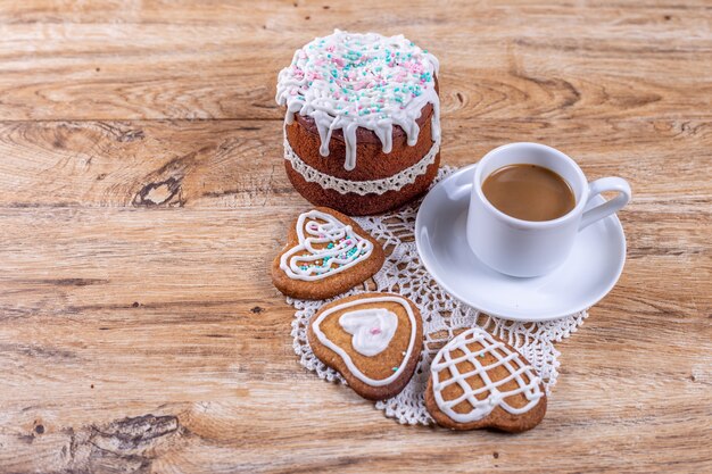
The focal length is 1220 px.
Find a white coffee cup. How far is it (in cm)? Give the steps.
Position in the image: (530, 234)
Opposite edges: (470, 246), (620, 177)
Size in the image = √((620 − 470)² + (246 − 177)²) = 165 px
Real size ≈ 9.7 cm
Depth = focal length × real size / size in the image = 1220 × 9.7 / 165 = 71.7 cm
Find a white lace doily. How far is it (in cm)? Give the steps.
Position in the image: (432, 313)
Opposite edges: (287, 299), (557, 354)
Size in the image = √((557 − 287)² + (354 − 299)²) = 276 px
Real size ≈ 16.6 cm
Depth = focal length × real size / size in the image = 1220 × 16.6 / 276 = 73.4 cm
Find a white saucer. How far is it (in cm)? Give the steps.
Position in the image: (511, 290)
Opposite edges: (415, 235), (611, 285)
Size in the image = √((611 − 415)² + (285 − 235)²) = 202 px
Real size ≈ 12.2 cm
Depth = focal length × real size / size in the image = 1220 × 12.2 / 202 = 73.7 cm
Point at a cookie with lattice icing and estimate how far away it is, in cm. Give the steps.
Position in the image: (483, 385)
Opposite edges: (430, 368), (545, 405)
Size in the image = √((545 − 430)² + (405 − 368)²) = 121 px
Real size ≈ 6.8 cm
Depth = focal length × real size / size in the image = 1220 × 6.8 / 121 = 68.6 cm
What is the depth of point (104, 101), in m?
0.867
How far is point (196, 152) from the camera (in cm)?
83.3
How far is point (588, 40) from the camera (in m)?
0.917
